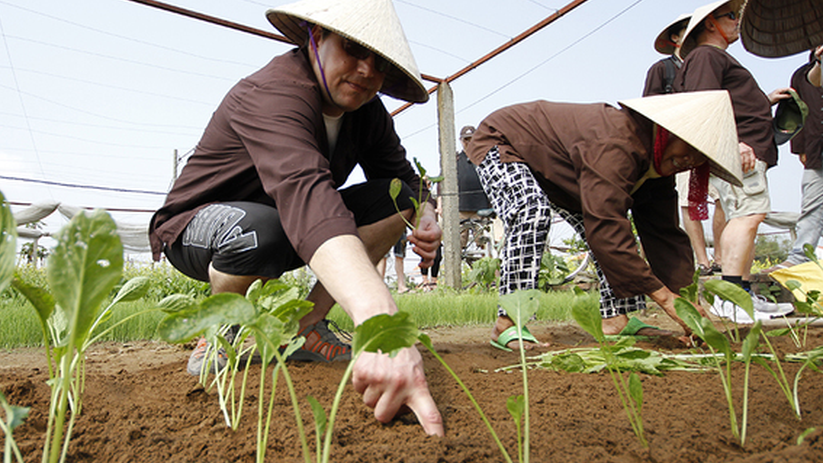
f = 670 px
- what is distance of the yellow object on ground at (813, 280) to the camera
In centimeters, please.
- Close to 295.3 centimeters.
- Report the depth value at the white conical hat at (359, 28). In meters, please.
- Roughly 1.634 meters from the viewpoint.
